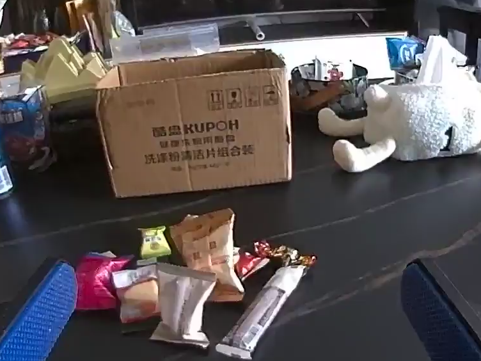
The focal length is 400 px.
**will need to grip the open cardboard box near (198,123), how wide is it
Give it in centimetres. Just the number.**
22.7

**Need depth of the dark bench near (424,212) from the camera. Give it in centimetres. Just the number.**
42.1

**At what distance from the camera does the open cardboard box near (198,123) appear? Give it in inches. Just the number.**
18.1

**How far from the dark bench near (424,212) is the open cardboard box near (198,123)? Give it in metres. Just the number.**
0.286

